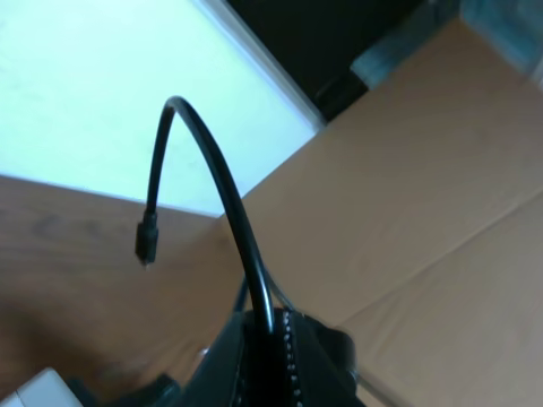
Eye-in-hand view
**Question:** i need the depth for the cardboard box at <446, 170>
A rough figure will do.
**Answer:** about 32 in

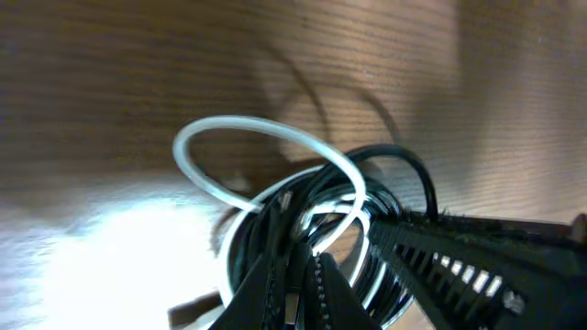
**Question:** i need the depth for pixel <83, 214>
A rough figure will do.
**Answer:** about 4 in

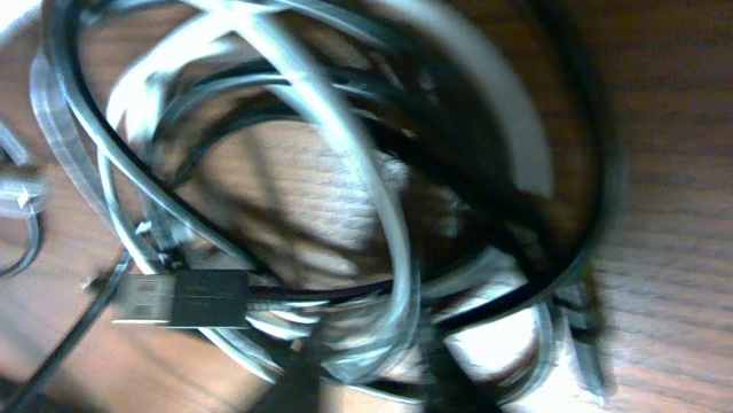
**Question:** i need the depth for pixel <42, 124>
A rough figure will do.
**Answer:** about 5 in

